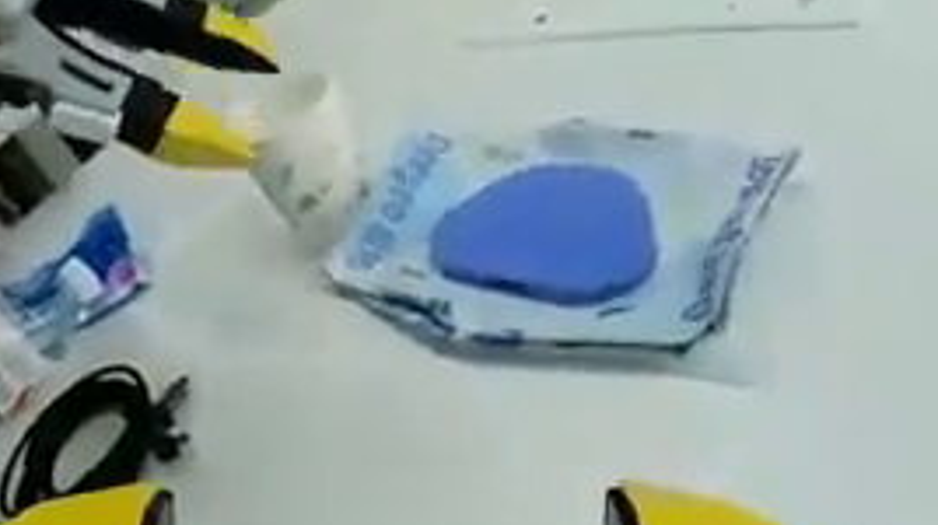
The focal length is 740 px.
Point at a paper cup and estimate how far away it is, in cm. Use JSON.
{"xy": [313, 183], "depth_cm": 38.8}
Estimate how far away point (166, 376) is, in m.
0.391
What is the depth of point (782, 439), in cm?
19.4
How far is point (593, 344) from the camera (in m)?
0.258
